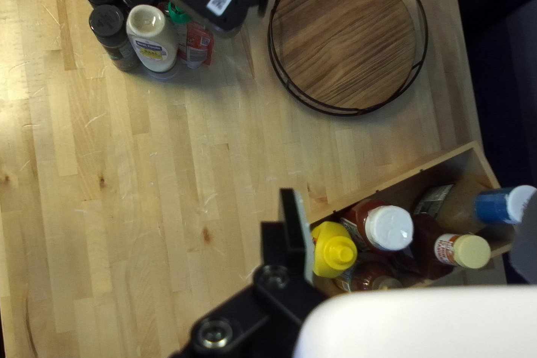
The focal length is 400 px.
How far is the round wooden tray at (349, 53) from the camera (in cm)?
62.6
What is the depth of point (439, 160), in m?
0.507
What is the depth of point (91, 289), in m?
0.576
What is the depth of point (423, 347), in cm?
7.7
